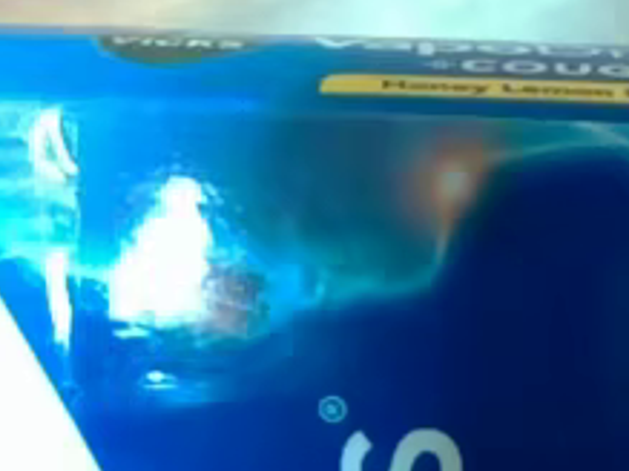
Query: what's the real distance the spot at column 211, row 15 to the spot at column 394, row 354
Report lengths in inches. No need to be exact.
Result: 8 in
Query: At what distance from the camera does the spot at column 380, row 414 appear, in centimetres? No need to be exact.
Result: 6 cm
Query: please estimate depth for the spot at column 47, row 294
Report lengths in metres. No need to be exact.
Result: 0.06 m
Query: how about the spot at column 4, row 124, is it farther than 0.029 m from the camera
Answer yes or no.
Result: Yes
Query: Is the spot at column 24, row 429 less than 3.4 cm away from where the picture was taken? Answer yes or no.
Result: No
